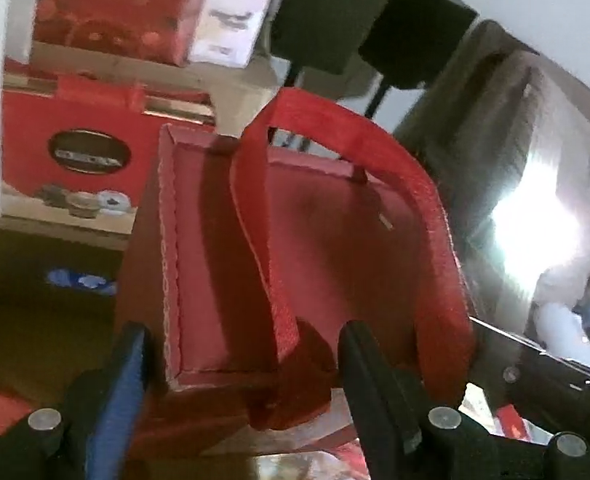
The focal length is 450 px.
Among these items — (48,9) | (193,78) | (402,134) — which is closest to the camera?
(48,9)

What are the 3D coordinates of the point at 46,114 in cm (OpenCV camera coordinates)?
(-31.5, -15.9, 49.3)

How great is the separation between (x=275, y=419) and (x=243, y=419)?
1.6 cm

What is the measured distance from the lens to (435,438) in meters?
0.07

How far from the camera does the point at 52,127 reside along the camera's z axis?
509 mm

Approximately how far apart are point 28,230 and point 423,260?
272mm

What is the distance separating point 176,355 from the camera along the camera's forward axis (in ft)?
0.34

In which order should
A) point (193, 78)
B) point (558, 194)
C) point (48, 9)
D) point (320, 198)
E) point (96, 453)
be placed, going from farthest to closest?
point (558, 194)
point (193, 78)
point (48, 9)
point (320, 198)
point (96, 453)

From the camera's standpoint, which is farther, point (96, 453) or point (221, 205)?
point (221, 205)

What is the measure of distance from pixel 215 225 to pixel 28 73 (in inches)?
20.75

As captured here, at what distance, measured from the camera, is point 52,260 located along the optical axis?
0.31 metres

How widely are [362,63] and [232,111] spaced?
51.8 cm

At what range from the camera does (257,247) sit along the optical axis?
4.95 inches

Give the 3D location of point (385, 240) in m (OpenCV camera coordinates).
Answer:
(0.036, 0.000, 0.174)

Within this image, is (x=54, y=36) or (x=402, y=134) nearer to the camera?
(x=54, y=36)

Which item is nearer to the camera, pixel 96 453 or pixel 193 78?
pixel 96 453

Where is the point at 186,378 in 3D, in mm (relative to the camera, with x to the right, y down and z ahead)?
(-25, 33, 100)

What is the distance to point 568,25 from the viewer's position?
985 millimetres

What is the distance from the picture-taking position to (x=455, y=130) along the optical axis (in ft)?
3.54

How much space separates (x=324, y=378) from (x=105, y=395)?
5.8 centimetres

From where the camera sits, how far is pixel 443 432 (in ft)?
0.25

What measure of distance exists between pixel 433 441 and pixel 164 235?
3.42 inches

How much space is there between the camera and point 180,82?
0.60 m
